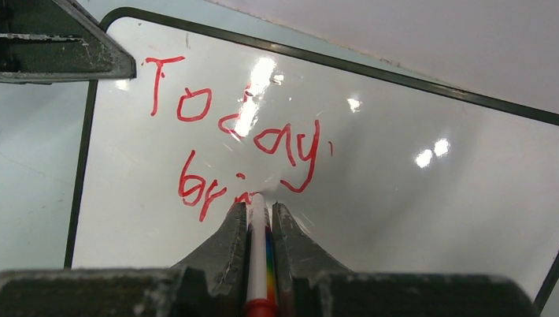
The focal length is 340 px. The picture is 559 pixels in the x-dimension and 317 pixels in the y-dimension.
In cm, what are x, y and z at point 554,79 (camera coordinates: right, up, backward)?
(36.3, 10.4, -46.6)

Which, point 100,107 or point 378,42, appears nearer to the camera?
point 100,107

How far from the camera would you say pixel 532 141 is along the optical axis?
18.9cm

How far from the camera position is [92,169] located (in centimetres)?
21.7

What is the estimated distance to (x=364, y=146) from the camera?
0.20 m

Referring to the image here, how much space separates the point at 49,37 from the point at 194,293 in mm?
215

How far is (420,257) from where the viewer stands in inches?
7.85

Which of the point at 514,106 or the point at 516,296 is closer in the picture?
the point at 516,296

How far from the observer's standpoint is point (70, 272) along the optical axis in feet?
0.11

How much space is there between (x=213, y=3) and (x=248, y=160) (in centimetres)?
48.8

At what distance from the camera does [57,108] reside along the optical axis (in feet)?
1.26

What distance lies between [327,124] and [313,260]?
0.407 feet

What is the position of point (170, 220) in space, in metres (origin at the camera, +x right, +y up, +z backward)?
(-0.071, -0.040, -0.215)

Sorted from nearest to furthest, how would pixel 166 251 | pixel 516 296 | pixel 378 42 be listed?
1. pixel 516 296
2. pixel 166 251
3. pixel 378 42

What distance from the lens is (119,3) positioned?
558 mm

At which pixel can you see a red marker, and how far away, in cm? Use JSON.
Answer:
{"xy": [258, 256], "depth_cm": 9.7}

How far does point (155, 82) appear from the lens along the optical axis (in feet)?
0.67

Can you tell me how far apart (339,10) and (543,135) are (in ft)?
1.33
